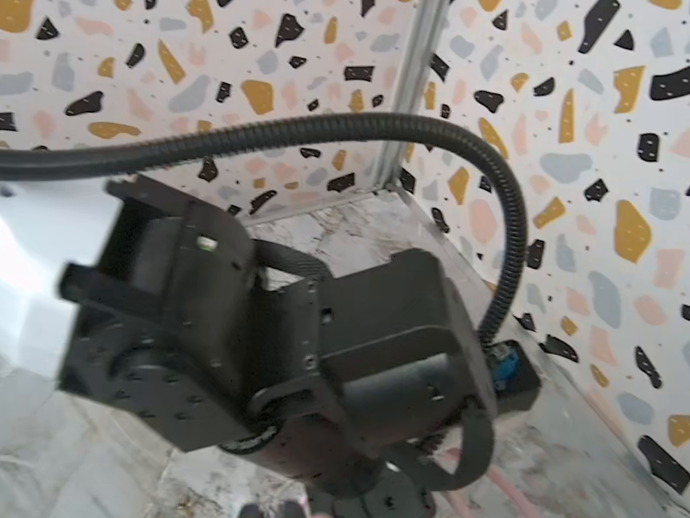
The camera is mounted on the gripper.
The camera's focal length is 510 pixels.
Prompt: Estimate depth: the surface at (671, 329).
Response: Approx. 585 millimetres.

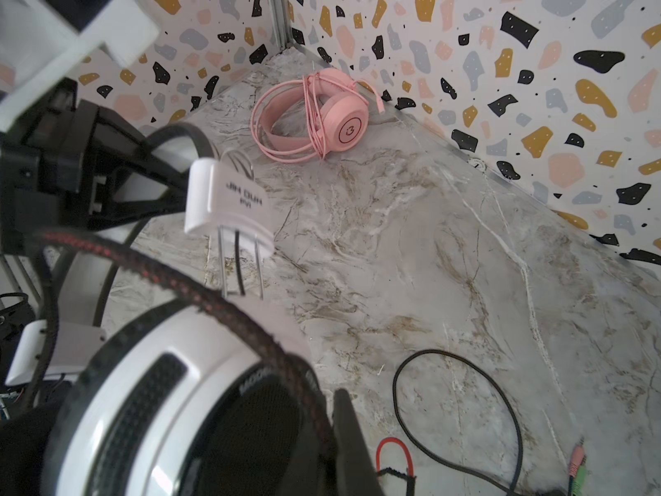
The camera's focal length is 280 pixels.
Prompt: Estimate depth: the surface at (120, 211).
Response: Approx. 192 millimetres.

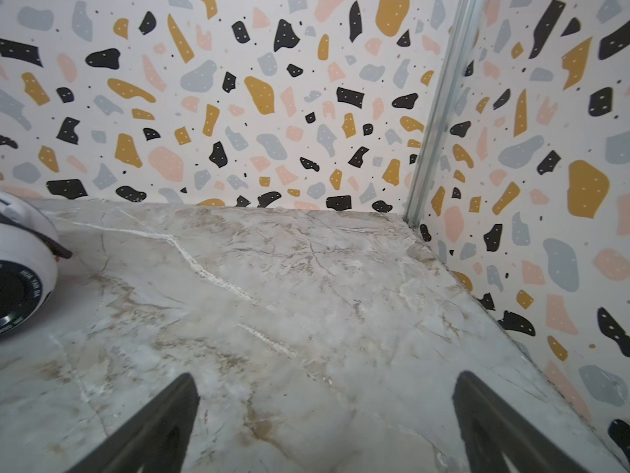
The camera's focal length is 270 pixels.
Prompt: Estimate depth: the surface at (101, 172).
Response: Approx. 489 millimetres.

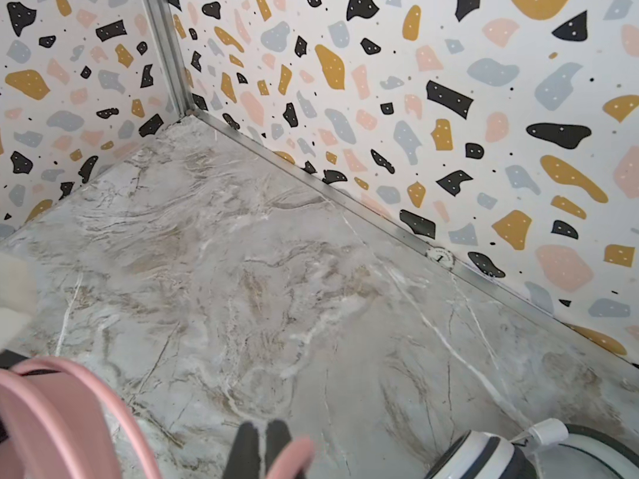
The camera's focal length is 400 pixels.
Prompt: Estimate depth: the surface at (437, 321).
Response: Approx. 520 millimetres.

